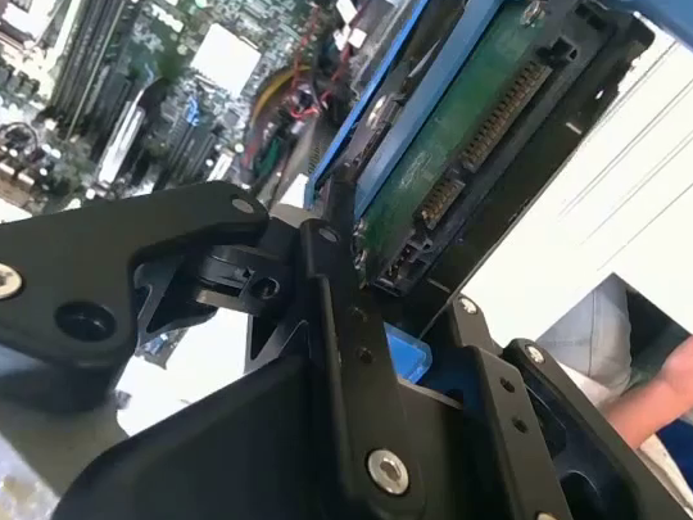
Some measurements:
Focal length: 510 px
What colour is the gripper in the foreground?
Black

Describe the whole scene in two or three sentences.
A black mechanical gripper reaches in front of opened computer hardware. Behind it are a crowded circuit board with slots and wires, and a green board with connectors held in a blue and black frame. Part of a person's arm shows at the right edge.

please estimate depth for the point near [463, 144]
Approx. 113 mm

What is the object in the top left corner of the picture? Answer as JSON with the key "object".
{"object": "computer motherboard"}

